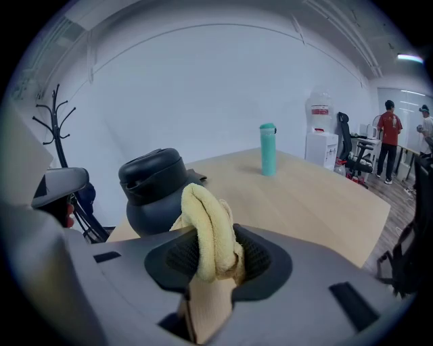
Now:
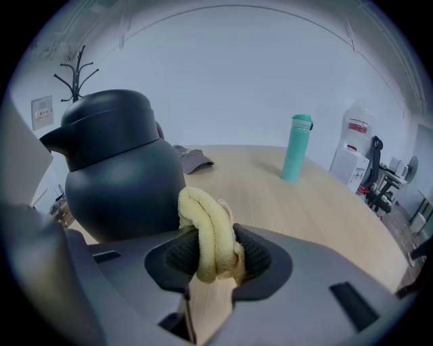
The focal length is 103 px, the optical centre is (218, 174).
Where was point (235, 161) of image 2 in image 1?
[222, 171]
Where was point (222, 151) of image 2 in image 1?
[208, 164]
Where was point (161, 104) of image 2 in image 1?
[140, 133]
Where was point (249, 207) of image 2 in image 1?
[246, 202]
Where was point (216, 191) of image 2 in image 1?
[217, 199]
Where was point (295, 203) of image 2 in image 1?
[278, 190]
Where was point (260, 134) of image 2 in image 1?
[236, 141]
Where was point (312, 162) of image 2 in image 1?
[285, 154]
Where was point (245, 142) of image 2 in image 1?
[225, 151]
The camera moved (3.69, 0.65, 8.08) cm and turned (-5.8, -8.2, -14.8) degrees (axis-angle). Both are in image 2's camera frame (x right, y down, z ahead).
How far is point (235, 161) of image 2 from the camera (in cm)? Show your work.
Same point in image 1: (222, 171)
Lens distortion: small
Without the rotation = (222, 171) rotated by (5.8, 8.2, 14.8) degrees = (239, 164)
Parallax in x = 239 - 235 = 4 px, too small to triangulate
Depth ≈ 51.7 cm
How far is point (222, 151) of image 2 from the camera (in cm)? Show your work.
Same point in image 1: (208, 164)
Lens distortion: small
Without the rotation = (208, 164) rotated by (5.8, 8.2, 14.8) degrees = (227, 153)
Parallax in x = 227 - 222 = 5 px, too small to triangulate
Depth ≈ 70.2 cm
